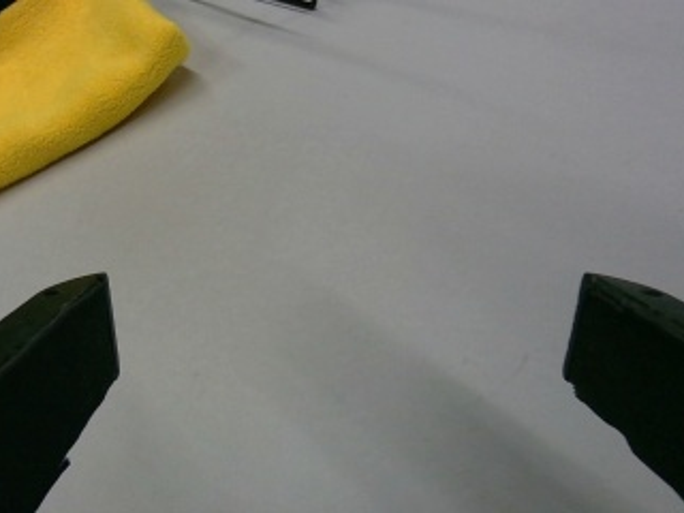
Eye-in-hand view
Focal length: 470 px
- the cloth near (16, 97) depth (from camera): 10.3 inches
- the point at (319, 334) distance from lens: 6.4 inches
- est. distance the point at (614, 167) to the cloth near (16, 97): 12.5 inches
